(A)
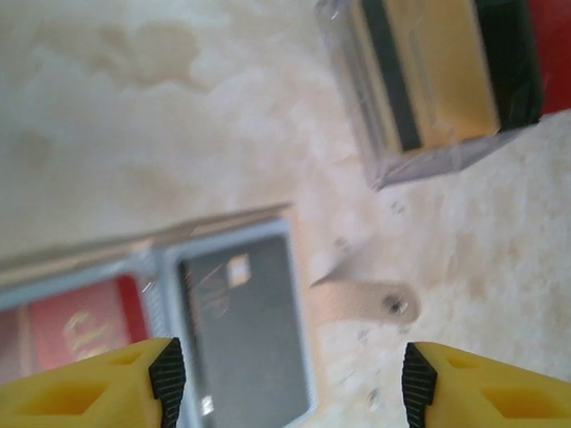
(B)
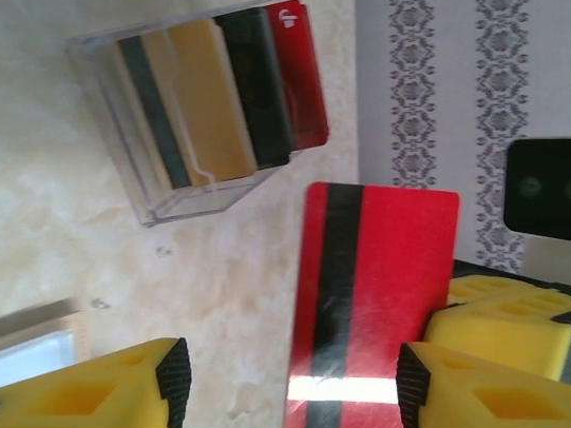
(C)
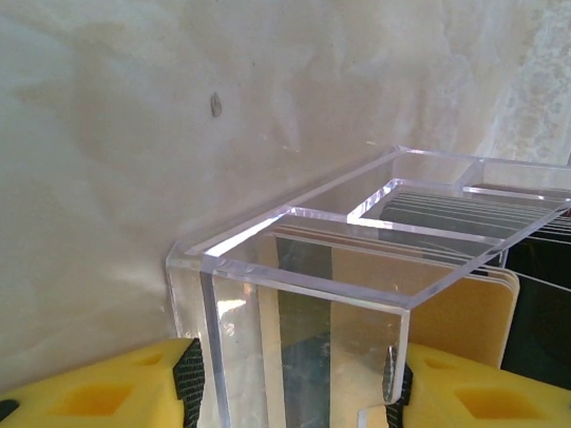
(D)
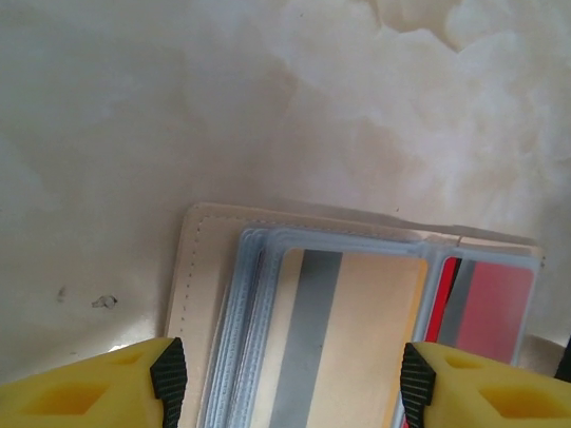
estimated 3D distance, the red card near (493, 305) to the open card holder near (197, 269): 12.0 centimetres
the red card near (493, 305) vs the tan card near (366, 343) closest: the tan card
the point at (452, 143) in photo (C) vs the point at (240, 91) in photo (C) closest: the point at (240, 91) in photo (C)
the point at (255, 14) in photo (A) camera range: 18.9 centimetres
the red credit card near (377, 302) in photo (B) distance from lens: 10.9 centimetres
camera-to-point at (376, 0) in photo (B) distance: 69.0 centimetres
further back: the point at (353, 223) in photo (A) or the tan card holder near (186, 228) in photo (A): the point at (353, 223) in photo (A)
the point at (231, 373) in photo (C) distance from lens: 9.7 centimetres
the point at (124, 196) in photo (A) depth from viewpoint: 15.4 centimetres
